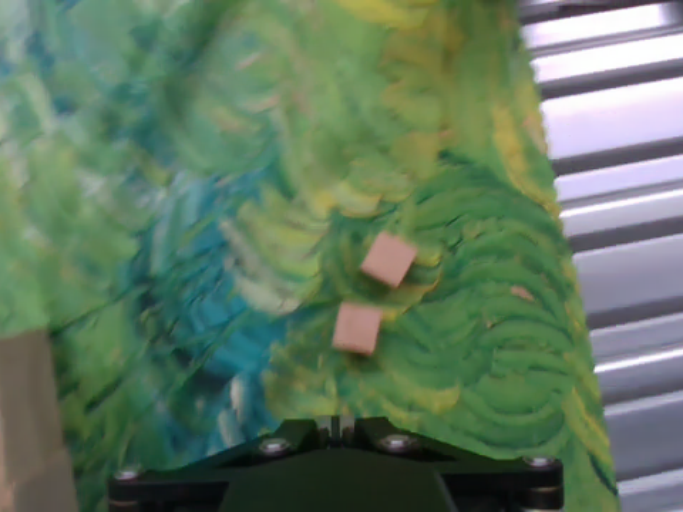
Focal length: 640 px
Looking through the camera, the spot at 613,123 is about 34 centimeters away.
As for the spot at 41,433 and the spot at 622,401, the farther away is the spot at 622,401.
From the viewpoint of this photo, the spot at 673,150 is 34 centimeters away.
The scene depth at the spot at 568,34 is 34 centimeters.
